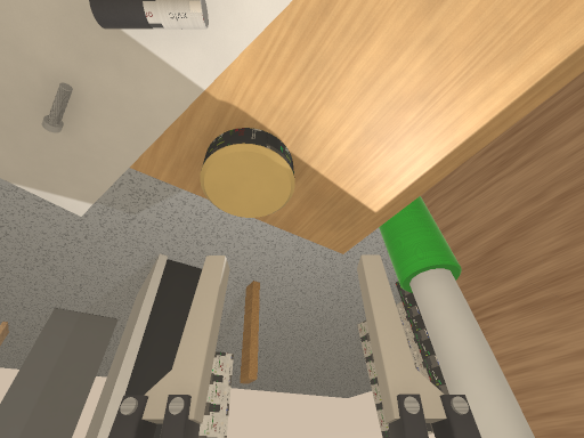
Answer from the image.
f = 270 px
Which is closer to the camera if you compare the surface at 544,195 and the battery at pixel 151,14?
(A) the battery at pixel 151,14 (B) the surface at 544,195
(A) the battery at pixel 151,14
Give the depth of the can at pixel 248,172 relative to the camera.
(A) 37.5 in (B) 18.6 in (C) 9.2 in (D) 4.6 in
(C) 9.2 in
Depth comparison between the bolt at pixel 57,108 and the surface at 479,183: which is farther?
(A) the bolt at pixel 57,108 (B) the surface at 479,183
(B) the surface at 479,183
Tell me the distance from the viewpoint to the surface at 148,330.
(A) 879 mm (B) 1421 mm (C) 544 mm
(B) 1421 mm
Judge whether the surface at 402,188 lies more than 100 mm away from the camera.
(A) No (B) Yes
(B) Yes
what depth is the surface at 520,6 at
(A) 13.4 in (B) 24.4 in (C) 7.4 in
(C) 7.4 in
